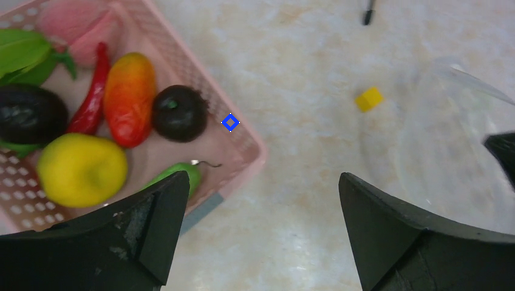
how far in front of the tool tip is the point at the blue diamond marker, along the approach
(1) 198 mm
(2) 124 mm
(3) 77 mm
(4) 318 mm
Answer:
2
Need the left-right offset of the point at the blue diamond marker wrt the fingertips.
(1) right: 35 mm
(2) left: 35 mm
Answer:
2
